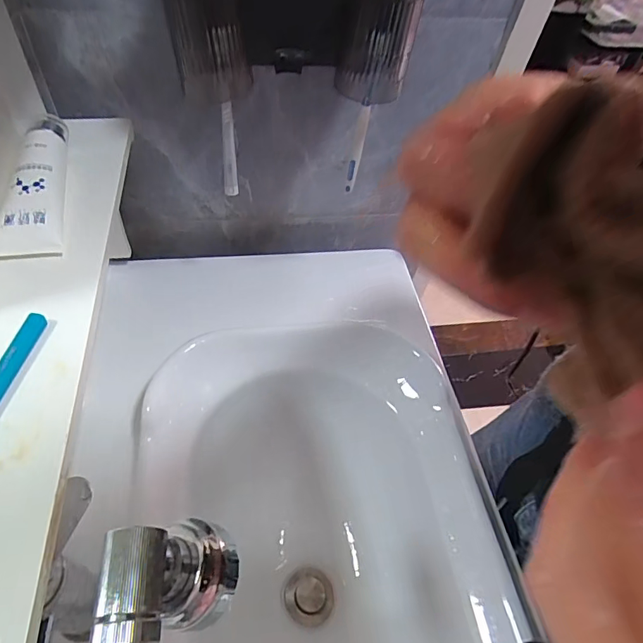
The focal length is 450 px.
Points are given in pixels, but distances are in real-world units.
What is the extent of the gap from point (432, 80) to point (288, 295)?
35.4 centimetres

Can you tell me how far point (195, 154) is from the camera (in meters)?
0.572

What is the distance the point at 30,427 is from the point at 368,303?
52.5cm

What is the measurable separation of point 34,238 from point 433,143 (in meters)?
0.343

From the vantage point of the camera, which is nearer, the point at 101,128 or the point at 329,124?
the point at 101,128

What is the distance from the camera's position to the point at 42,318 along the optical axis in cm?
30.5

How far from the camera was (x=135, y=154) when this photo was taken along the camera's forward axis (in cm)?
56.3

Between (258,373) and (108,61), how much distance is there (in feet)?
1.300

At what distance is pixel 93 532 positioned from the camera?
46.5cm

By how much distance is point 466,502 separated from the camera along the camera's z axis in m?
0.546

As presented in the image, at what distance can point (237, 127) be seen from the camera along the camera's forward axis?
56.2cm

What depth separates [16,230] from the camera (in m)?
0.340

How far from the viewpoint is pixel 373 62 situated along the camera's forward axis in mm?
417

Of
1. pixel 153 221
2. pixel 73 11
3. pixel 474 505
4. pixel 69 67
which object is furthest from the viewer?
pixel 153 221

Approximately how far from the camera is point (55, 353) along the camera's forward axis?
0.977 feet

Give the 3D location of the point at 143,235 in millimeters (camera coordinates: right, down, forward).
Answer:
(-282, -135, 678)

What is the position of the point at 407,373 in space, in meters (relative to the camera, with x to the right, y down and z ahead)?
(0.104, 0.064, 0.569)

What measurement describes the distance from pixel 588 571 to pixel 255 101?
549mm

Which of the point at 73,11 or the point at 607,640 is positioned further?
the point at 73,11

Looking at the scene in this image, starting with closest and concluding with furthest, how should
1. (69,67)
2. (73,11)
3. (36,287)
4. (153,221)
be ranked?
(36,287)
(73,11)
(69,67)
(153,221)

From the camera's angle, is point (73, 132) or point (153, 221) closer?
point (73, 132)

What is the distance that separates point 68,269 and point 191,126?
27.8cm

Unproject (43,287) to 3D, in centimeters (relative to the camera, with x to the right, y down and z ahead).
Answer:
(-21.7, -2.7, 32.9)
